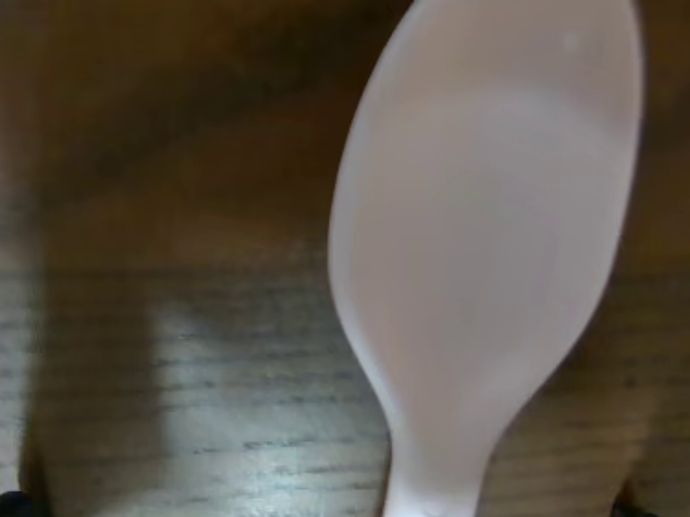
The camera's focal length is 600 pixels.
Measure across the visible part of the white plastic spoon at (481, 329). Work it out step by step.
True size ≈ 3.0 cm
Opposite edges: (337, 305), (571, 344)
Size in the image = sqrt((571 - 337)^2 + (344 - 305)^2) = 237 px
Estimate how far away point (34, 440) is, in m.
0.09
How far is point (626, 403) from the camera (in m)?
0.09
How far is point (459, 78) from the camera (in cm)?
6.5
